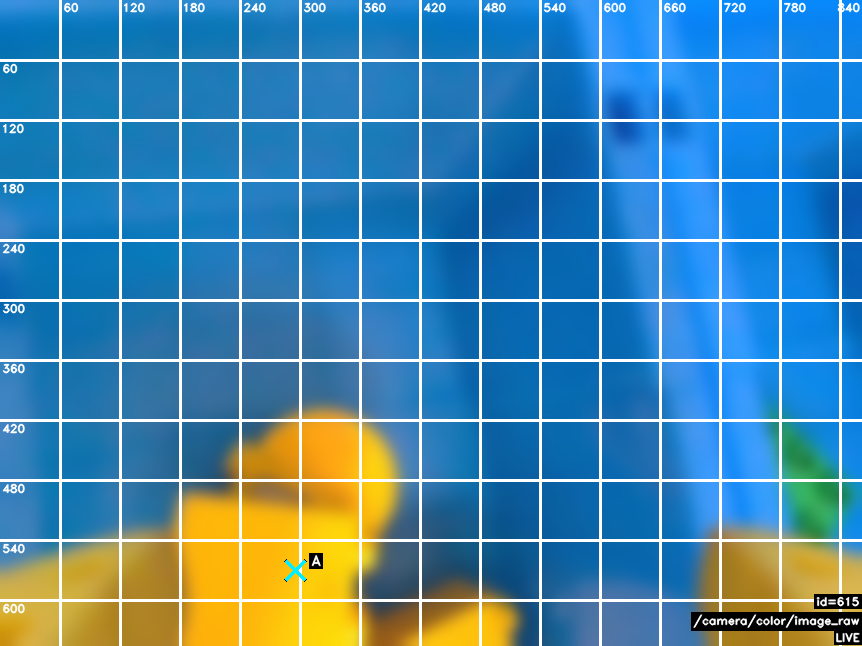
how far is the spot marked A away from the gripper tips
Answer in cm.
Distance from the claw tips to the spot marked A is estimated at 7.4 cm.
